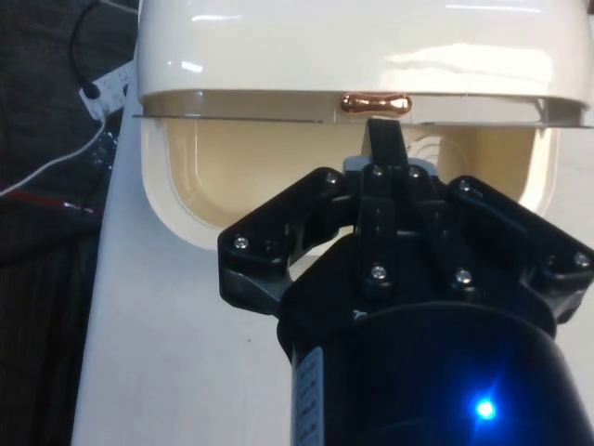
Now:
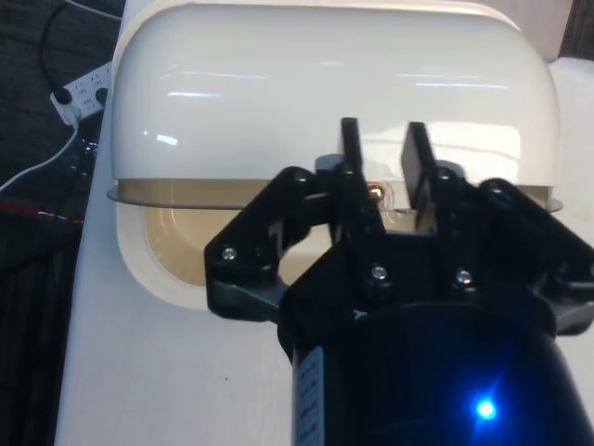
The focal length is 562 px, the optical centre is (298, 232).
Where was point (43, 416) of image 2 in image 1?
[63, 408]
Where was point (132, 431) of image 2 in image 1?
[152, 395]
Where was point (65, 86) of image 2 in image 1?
[94, 82]
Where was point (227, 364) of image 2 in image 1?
[248, 329]
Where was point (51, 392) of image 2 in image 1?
[72, 383]
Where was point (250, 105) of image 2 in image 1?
[276, 21]
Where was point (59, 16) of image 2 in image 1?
[90, 15]
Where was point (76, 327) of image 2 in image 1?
[99, 288]
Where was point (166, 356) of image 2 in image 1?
[188, 319]
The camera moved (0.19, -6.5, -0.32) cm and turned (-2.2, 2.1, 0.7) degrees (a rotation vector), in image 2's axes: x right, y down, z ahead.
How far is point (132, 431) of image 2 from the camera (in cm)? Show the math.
In image 1: (152, 395)
Lens distortion: small
Without the rotation = (152, 395) rotated by (2.2, -2.1, -0.7) degrees = (133, 375)
Parallax in y = 375 − 431 = -56 px
Pixels from centre = 375 − 232 = 143 px
Depth = (focal length × move down − pixels from centre × move ahead) ÷ parallax = (562 × (-6.5) − 143 × (-0.32)) ÷ (-56) = (-3653 − (-45.76)) ÷ (-56) = -3607.24 ÷ (-56) = 64.4 cm
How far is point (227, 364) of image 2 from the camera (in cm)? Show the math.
In image 1: (248, 329)
Lens distortion: small
Without the rotation = (248, 329) rotated by (2.2, -2.1, -0.7) degrees = (229, 308)
Parallax in y = 308 − 364 = -56 px
Pixels from centre = 308 − 232 = 76 px
Depth = (focal length × move down − pixels from centre × move ahead) ÷ parallax = (562 × (-6.5) − 76 × (-0.32)) ÷ (-56) = (-3653 − (-24.32)) ÷ (-56) = -3628.68 ÷ (-56) = 64.8 cm
